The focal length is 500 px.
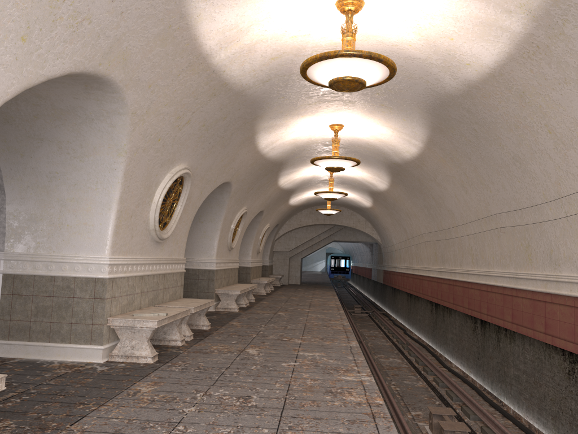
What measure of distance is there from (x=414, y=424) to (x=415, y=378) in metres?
3.24

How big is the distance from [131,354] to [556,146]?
5.49 metres

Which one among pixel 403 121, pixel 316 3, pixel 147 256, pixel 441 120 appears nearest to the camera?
pixel 316 3

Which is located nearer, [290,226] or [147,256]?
[147,256]

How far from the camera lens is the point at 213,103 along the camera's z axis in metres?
6.77

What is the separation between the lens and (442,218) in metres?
11.8

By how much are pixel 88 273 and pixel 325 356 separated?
3.22 meters

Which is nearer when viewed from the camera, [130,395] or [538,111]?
[130,395]

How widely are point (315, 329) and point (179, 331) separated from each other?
9.83 feet

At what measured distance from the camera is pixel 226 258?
1326 cm

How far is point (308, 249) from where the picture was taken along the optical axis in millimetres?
26736

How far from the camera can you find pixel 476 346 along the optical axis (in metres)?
10.1

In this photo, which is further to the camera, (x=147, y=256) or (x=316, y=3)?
(x=147, y=256)

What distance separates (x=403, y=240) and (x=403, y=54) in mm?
12207

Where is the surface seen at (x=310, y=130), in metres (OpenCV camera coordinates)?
(0.44, -1.78, 10.35)

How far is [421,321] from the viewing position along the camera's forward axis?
51.4 feet

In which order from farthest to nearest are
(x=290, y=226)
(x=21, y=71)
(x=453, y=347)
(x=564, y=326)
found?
(x=290, y=226) → (x=453, y=347) → (x=564, y=326) → (x=21, y=71)

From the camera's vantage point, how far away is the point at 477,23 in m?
5.08

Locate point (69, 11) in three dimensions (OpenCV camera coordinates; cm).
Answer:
(-158, -148, 361)

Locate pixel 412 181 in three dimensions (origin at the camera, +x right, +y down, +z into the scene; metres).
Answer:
(3.00, -0.87, 12.13)

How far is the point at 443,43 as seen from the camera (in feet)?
18.8

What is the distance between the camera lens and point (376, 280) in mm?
27703

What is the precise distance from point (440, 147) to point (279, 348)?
4.58m
